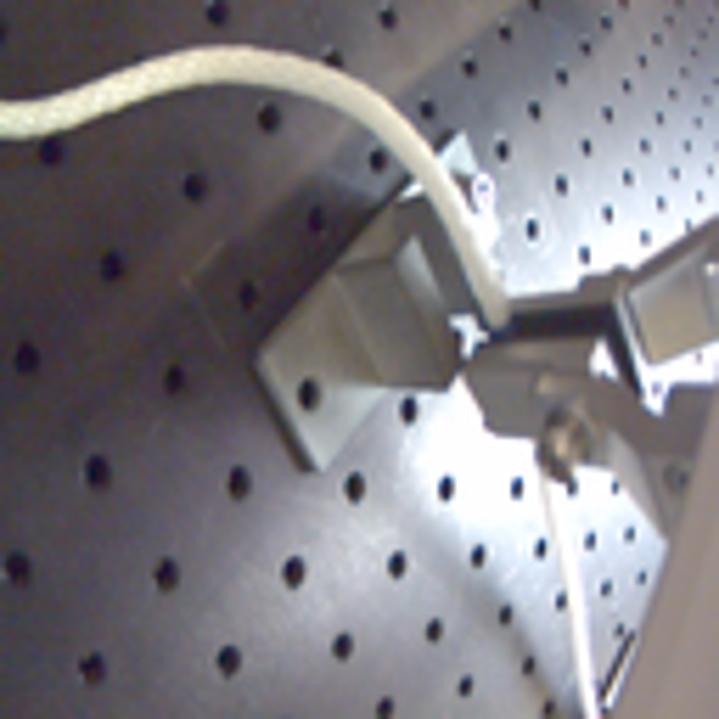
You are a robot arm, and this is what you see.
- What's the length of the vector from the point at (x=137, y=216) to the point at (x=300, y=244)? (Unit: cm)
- 4.2 centimeters
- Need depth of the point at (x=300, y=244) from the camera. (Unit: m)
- 0.149 meters
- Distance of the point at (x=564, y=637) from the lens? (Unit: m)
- 0.219 meters
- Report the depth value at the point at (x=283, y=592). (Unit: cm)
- 14.8 centimeters
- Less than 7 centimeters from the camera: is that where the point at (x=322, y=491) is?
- nope
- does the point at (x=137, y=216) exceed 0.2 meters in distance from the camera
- nope
